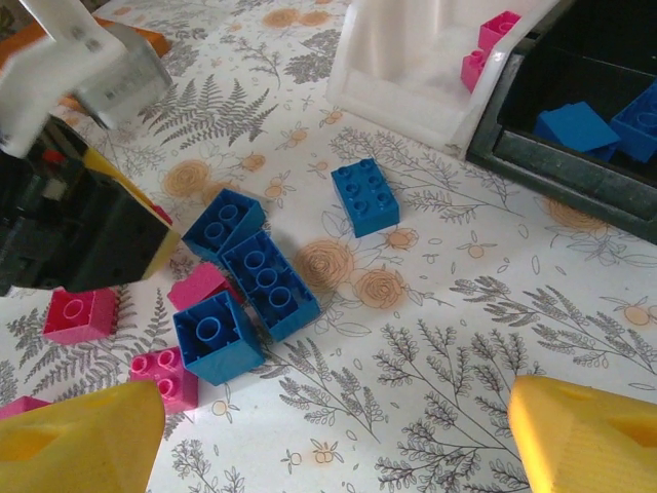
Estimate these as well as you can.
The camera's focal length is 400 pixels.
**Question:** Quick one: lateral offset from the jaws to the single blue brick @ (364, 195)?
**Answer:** 2.2 centimetres to the right

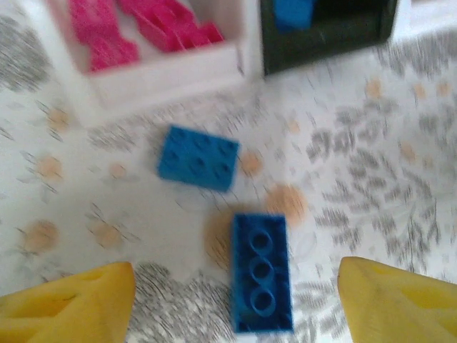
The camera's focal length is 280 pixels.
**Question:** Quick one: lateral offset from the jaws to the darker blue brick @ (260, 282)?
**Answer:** 1.5 centimetres to the right

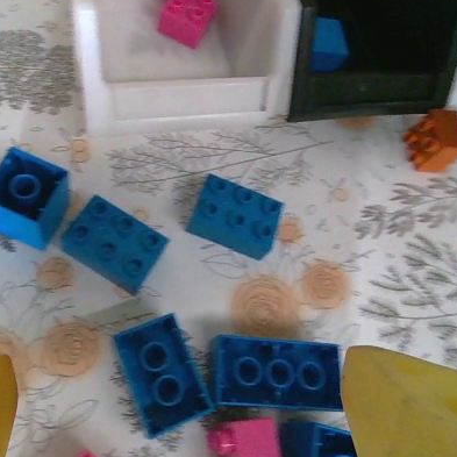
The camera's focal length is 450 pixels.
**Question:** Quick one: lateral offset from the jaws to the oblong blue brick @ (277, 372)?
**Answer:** 5.0 centimetres to the right

